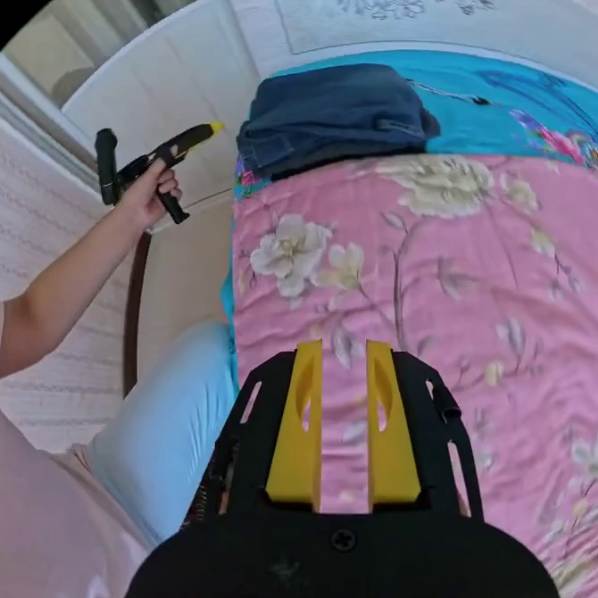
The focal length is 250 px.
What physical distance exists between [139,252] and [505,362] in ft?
6.09

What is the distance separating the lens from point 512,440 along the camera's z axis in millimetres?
190

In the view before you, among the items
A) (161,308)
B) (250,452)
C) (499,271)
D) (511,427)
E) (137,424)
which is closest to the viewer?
(250,452)

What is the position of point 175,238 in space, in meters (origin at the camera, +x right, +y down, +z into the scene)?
(-0.762, -0.384, 1.461)

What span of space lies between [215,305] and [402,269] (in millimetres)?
1045

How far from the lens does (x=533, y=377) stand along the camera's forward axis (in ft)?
0.67

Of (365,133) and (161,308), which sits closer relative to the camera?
(365,133)

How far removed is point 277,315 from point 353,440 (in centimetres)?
19.3

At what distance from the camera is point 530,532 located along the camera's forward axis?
131 millimetres

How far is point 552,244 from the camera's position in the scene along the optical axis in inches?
9.65

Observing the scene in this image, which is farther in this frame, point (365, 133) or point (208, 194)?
point (208, 194)

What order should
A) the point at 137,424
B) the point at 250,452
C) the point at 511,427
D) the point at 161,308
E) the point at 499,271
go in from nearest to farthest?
1. the point at 250,452
2. the point at 511,427
3. the point at 499,271
4. the point at 137,424
5. the point at 161,308

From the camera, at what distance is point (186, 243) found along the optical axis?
1405 millimetres

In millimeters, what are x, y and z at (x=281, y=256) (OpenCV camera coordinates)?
(-27, -63, 373)

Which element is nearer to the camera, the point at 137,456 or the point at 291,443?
the point at 291,443

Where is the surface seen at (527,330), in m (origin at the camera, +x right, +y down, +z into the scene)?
(0.282, 0.028, 0.224)

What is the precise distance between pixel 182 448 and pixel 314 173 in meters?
0.49

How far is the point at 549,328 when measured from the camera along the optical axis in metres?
0.21

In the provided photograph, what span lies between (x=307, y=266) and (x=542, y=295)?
33.2 cm

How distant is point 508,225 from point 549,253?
76mm

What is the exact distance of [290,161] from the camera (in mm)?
419

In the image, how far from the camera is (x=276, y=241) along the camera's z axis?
38.7 centimetres

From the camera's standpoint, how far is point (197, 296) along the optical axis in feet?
4.12
